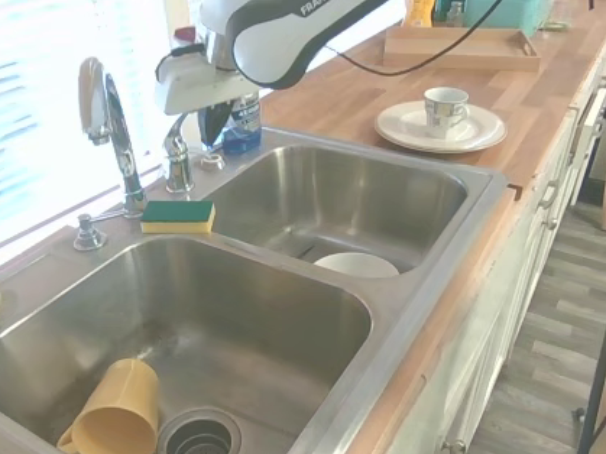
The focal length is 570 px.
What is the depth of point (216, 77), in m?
0.78
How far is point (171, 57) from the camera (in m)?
0.72
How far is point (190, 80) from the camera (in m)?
0.75
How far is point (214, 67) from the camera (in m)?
0.76
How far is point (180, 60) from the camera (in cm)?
73.3
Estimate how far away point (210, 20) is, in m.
0.70
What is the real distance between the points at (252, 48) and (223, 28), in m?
0.12
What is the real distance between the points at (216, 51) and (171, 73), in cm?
6.4
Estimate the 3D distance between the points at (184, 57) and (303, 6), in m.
0.22
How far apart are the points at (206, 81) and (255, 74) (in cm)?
16.8
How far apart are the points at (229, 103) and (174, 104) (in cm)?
10.4
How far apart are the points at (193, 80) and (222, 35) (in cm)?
7.6
